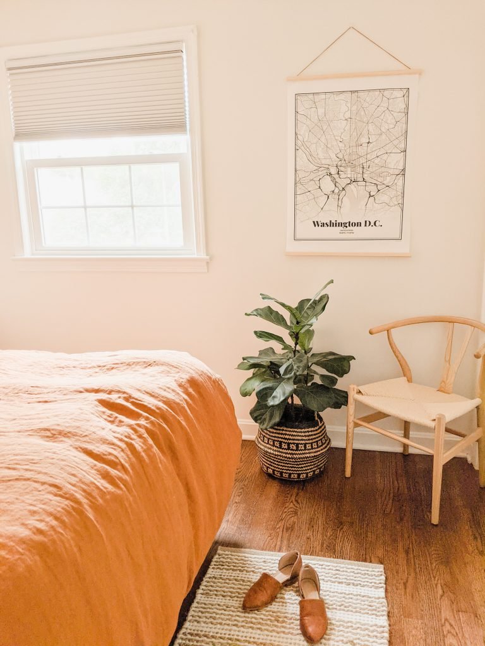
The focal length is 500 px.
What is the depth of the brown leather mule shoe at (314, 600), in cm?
155.3
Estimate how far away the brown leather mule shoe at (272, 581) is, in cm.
164.7
